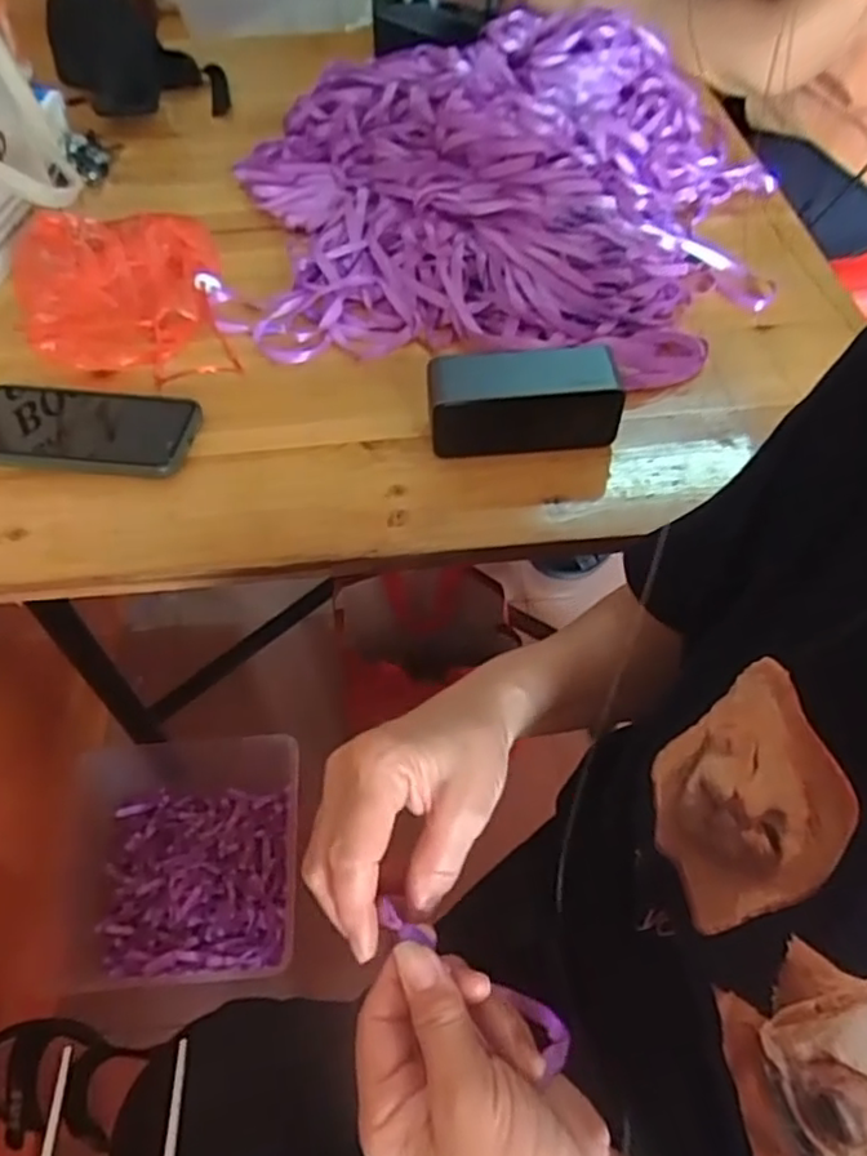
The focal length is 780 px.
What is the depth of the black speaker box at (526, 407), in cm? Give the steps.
Edges: (429, 409), (624, 394)
Actual size ≈ 13.6 cm
Size in the image = sqrt((624 - 429)^2 + (409 - 394)^2) = 196 px
Distance = focal length * actual size / size in the image = 780 * 13.6 / 196 = 54.1 cm
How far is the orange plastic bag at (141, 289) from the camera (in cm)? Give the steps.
Edges: (15, 299), (226, 299)
Actual size ≈ 16.9 cm
Size in the image = 226 - 15 = 211 px
Distance = focal length * actual size / size in the image = 780 * 16.9 / 211 = 62.5 cm
